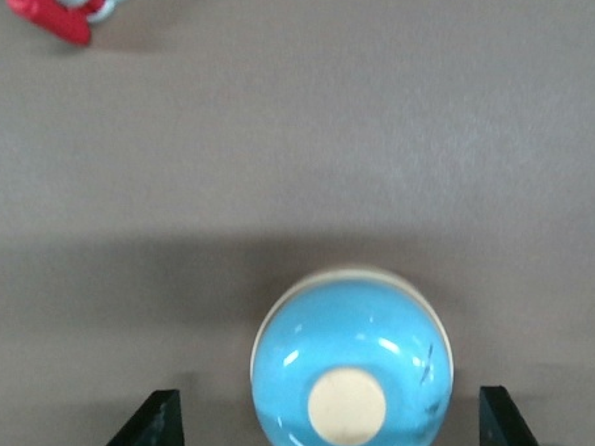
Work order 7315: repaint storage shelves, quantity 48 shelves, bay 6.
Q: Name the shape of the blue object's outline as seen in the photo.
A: Round, like a circle.
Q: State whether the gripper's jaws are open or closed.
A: The gripper's jaws are open.
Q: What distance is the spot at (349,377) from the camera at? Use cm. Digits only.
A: 13.3
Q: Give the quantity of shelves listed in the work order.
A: The work order lists 48 shelves.
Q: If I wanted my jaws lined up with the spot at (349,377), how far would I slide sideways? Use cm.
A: right by 0.7
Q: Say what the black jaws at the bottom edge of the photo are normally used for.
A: Gripping and holding objects.
